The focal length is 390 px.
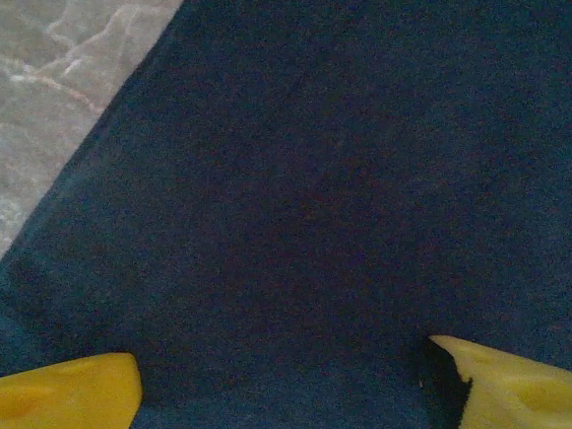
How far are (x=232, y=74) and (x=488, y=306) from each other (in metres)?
0.08

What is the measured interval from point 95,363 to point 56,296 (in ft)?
0.06

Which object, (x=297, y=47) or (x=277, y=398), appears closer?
(x=297, y=47)

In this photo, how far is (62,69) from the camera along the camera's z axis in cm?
7.3

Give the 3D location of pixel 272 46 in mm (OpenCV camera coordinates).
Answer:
(-3, -32, 75)

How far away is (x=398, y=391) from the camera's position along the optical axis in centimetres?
9.8

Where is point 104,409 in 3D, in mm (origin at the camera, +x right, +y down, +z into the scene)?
(-37, 40, 77)

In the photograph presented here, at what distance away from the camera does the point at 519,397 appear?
6.9 cm

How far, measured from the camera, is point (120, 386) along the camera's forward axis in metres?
0.08

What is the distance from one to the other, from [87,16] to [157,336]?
0.07 metres

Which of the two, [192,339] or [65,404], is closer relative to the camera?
[65,404]

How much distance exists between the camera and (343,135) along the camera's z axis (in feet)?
0.26

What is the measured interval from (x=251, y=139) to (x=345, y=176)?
0.069ft

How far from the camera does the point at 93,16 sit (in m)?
0.07

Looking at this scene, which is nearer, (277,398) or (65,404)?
(65,404)

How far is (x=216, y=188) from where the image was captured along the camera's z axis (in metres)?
0.08

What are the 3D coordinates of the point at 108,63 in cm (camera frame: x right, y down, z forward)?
(-3.4, -2.9, 7.3)

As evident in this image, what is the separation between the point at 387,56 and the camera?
0.08 m

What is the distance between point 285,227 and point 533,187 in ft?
0.18

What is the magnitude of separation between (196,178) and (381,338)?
0.06 metres

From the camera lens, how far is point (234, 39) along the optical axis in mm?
74
